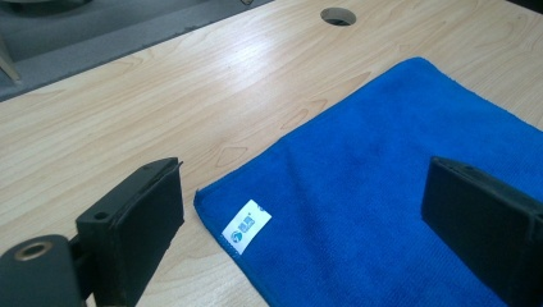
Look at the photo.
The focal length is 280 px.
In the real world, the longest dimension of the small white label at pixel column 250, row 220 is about 3 centimetres.
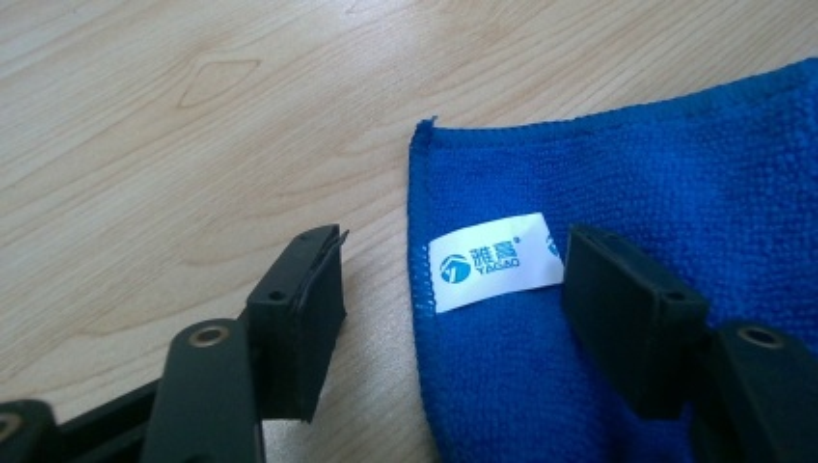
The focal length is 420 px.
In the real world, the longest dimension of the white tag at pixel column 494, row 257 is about 3 centimetres.
